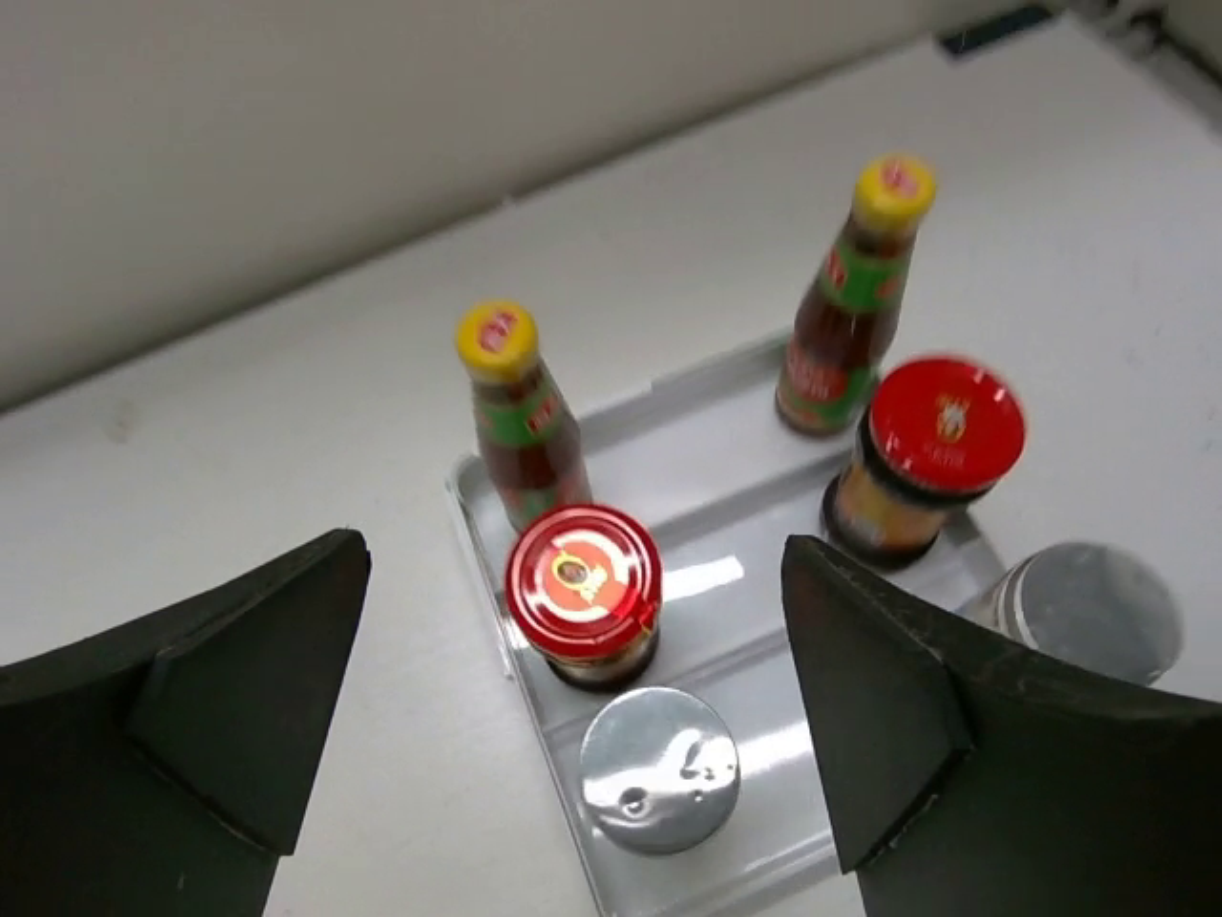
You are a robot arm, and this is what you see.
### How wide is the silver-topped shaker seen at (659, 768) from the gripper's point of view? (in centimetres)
5.7 cm

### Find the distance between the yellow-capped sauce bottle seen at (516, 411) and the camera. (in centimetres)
32.8 cm

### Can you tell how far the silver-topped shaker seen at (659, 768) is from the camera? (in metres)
0.273 m

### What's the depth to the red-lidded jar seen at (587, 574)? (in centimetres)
31.2 cm

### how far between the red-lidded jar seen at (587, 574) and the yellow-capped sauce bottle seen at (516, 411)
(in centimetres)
7.7 cm

